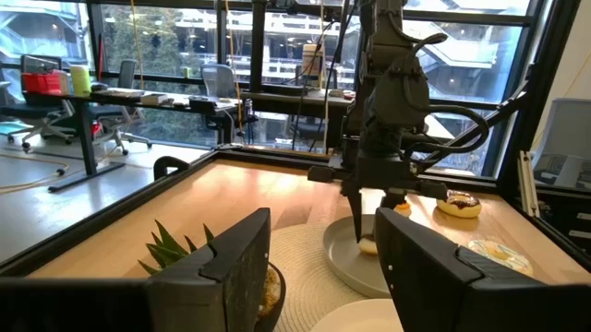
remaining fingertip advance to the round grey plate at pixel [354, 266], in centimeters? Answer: roughly 22.8 cm
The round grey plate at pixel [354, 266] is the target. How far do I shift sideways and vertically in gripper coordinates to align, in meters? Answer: 0.062 m right, then 0.197 m down
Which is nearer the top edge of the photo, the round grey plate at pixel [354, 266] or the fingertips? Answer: the fingertips
